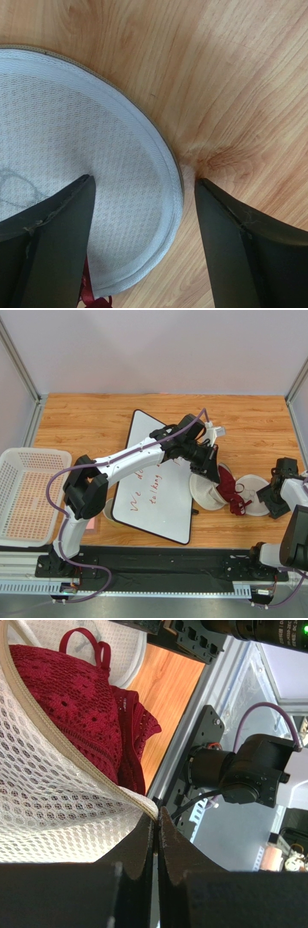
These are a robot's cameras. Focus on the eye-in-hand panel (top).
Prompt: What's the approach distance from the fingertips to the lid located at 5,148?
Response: 8mm

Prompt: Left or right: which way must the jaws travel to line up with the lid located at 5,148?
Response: left

